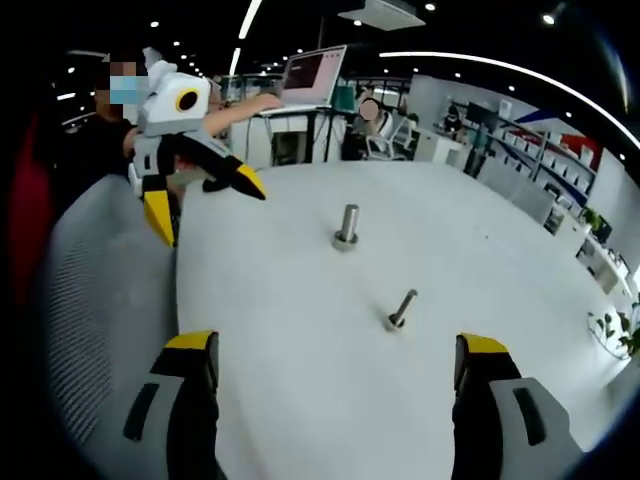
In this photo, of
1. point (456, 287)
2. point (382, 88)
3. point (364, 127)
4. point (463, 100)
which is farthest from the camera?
point (382, 88)

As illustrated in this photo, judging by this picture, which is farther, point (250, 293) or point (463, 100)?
point (463, 100)

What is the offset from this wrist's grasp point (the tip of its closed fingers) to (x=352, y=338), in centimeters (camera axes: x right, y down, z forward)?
(2.1, 3.4, 7.3)

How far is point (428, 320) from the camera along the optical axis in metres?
0.220

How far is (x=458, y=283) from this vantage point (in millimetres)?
273

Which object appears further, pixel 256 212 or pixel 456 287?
pixel 256 212

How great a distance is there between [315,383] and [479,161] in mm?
3636

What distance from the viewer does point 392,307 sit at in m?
0.234

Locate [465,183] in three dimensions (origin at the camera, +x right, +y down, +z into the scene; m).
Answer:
(0.578, -0.255, 0.732)

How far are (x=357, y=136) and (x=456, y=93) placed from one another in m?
2.452

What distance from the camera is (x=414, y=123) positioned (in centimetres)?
268.0

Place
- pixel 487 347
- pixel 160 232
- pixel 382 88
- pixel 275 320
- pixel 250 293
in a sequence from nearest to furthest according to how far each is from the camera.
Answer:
pixel 487 347 < pixel 160 232 < pixel 275 320 < pixel 250 293 < pixel 382 88

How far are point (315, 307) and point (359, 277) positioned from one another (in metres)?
0.074

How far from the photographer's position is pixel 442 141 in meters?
2.393

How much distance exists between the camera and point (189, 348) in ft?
0.251

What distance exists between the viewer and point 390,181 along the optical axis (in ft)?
1.873

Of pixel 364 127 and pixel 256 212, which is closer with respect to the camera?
pixel 256 212

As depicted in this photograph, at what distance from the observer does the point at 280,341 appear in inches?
7.40

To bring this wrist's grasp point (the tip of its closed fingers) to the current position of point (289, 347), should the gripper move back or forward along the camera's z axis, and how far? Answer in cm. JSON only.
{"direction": "forward", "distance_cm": 5.9}

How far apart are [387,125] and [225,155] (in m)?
2.448

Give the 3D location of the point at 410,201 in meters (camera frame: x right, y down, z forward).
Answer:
(0.199, -0.103, 0.480)

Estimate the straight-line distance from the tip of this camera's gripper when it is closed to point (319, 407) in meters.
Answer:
0.078

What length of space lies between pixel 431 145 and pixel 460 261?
2.868m

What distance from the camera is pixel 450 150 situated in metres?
2.554

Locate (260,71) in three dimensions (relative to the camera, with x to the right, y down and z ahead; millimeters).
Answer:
(-1223, -3128, 2751)

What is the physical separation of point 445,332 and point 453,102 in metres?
4.065

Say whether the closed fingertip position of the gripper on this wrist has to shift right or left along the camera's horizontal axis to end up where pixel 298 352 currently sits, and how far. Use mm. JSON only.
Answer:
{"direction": "left", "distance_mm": 32}
